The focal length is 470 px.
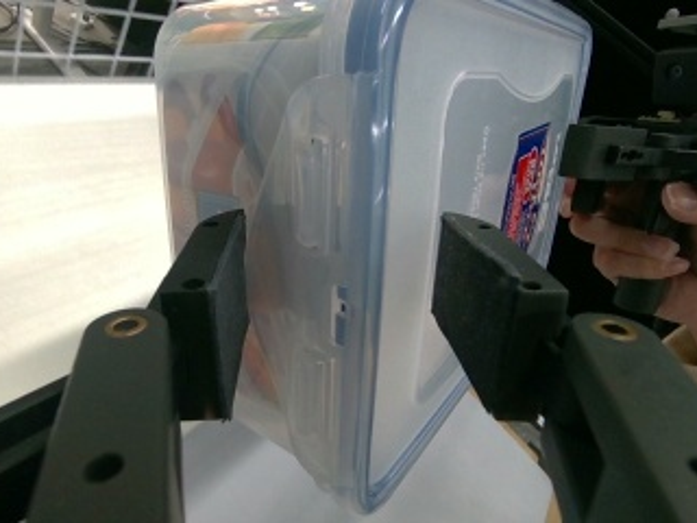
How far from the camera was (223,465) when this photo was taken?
0.353 m

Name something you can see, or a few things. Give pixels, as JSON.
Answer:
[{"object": "container", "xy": [395, 164]}]

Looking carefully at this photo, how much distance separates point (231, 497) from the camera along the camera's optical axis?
1.118ft

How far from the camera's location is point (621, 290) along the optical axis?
0.307m

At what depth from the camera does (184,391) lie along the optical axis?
3.24 inches

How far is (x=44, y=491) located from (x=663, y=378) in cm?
7.7

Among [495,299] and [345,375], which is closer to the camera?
[495,299]

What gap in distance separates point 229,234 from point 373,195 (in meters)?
0.032

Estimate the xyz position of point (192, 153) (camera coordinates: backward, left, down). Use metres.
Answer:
(-0.138, 0.047, -0.032)

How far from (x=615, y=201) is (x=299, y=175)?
258 mm

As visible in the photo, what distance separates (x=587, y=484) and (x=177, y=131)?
5.25 inches

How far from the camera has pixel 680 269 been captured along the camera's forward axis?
0.925 ft

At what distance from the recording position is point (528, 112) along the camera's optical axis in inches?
8.14

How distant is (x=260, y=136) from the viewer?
11.5 cm

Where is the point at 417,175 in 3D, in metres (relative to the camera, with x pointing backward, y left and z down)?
(-0.124, -0.017, -0.022)

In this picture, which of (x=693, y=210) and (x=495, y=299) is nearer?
(x=495, y=299)

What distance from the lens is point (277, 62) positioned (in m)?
0.106

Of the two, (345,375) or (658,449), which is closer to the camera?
(658,449)
